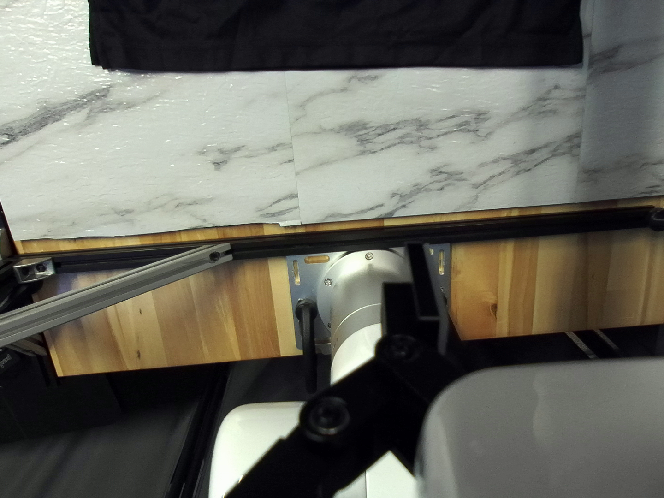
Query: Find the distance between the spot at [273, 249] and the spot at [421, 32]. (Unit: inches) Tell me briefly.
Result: Between the spot at [273, 249] and the spot at [421, 32], the distance is 10.6 inches.
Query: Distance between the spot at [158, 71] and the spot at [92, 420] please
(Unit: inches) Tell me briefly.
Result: The 3D distance between the spot at [158, 71] and the spot at [92, 420] comes to 25.4 inches.
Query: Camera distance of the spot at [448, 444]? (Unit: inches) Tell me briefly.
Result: The estimated depth of the spot at [448, 444] from the camera is 2.7 inches.
